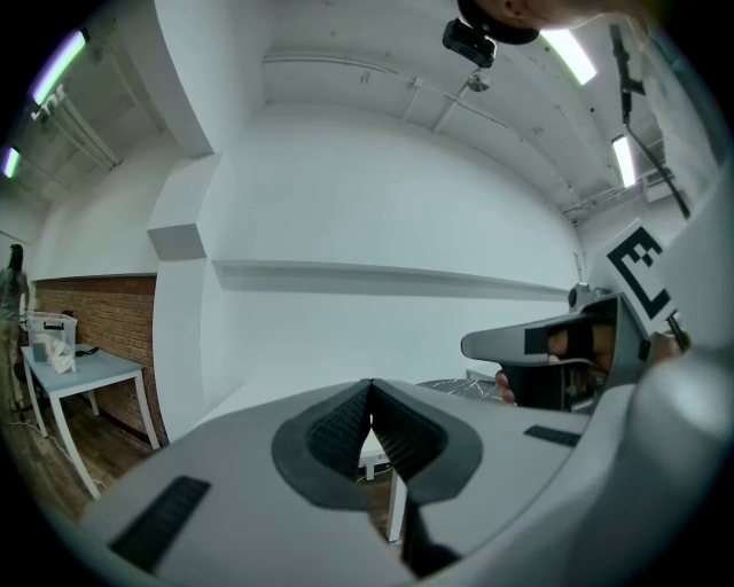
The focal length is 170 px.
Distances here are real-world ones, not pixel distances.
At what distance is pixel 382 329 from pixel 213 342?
1.039 m

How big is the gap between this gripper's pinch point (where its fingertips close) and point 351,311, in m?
0.978

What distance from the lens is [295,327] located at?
3.236 ft

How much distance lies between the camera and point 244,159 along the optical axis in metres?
0.867

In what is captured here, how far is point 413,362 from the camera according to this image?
1138 mm

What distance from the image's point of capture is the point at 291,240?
0.890m

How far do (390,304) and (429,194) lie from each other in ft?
2.924

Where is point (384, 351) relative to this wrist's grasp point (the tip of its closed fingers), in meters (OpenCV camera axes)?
(0.102, 0.322, 0.990)

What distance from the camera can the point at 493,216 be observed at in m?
1.345

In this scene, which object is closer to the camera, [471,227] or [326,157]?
[326,157]

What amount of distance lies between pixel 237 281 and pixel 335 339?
0.716 metres

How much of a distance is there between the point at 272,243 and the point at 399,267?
2.466 feet

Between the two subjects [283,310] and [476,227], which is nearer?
[283,310]

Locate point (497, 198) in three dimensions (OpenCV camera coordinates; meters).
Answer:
(1.342, -0.996, 1.418)

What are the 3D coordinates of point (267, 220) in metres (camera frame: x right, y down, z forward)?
(-0.575, -0.424, 0.869)

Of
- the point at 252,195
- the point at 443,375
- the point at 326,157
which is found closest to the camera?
the point at 252,195

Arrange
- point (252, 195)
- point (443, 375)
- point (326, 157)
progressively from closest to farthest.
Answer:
point (252, 195) → point (326, 157) → point (443, 375)

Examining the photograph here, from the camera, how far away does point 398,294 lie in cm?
116.9

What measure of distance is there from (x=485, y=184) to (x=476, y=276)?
1096mm

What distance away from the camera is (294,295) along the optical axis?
3.304 feet

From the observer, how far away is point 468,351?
0.480ft

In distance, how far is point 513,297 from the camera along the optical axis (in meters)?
1.480

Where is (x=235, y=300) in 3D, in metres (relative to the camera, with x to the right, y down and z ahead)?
(-0.813, 0.040, 0.913)

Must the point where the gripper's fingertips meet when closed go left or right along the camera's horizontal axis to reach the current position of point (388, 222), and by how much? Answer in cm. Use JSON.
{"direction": "right", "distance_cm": 12.0}

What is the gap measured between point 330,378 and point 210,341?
745mm

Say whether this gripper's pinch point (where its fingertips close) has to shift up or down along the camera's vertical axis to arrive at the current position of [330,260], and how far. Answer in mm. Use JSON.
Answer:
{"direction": "up", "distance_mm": 238}

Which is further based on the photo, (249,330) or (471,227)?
(471,227)
